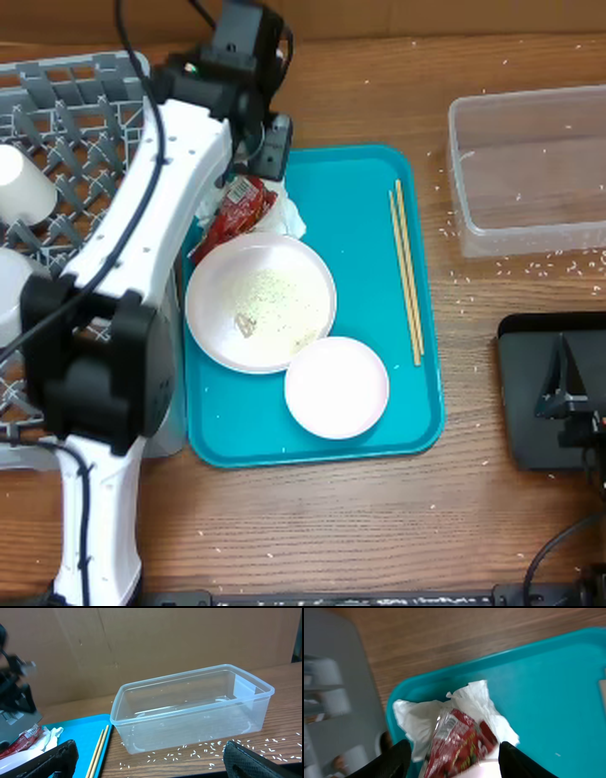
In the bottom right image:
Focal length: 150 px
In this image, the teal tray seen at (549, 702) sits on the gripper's right.
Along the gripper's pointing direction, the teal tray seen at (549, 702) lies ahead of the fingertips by 0.098m.
